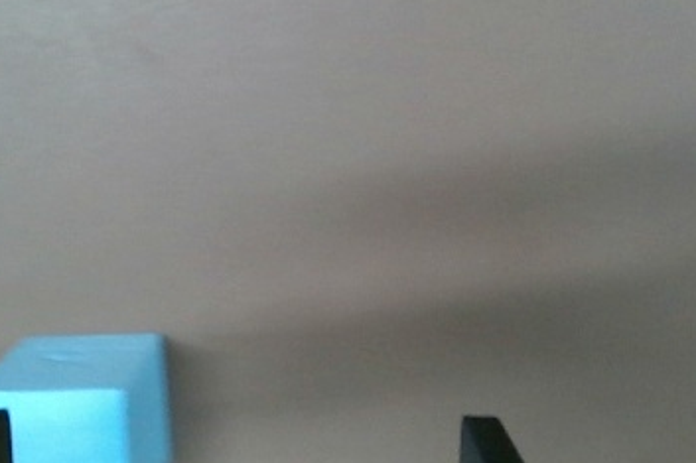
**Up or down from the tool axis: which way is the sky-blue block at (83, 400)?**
down

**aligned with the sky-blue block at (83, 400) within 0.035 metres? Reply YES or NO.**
NO

